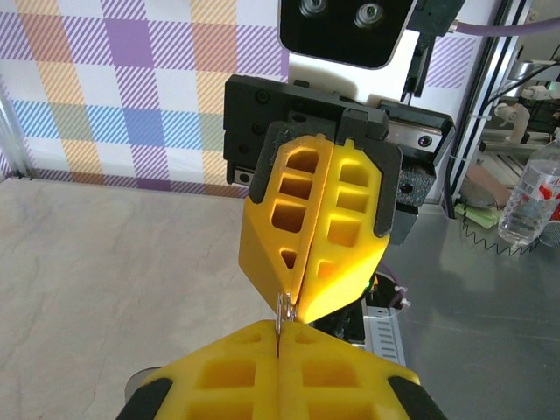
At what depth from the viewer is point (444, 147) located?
0.503ft

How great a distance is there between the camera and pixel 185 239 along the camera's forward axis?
2.110 ft

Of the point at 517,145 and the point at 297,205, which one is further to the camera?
the point at 517,145

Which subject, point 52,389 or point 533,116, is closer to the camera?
point 52,389

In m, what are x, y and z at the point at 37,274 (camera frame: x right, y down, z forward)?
(-0.386, 0.102, 0.552)

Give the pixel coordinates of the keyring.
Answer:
(284, 308)

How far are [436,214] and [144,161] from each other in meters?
0.685

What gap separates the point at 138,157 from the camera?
830 millimetres

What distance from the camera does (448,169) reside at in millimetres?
732

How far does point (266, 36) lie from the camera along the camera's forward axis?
2.140ft

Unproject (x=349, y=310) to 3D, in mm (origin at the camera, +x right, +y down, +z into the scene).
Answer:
(108, 144, 498)

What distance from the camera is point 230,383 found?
2.91 inches

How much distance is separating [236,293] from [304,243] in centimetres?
44.9

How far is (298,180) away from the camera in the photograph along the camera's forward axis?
12.0 cm

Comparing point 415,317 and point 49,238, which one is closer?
point 415,317

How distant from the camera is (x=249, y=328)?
3.33 inches

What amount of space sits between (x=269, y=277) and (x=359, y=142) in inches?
2.46

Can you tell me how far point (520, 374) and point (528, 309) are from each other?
13.2cm
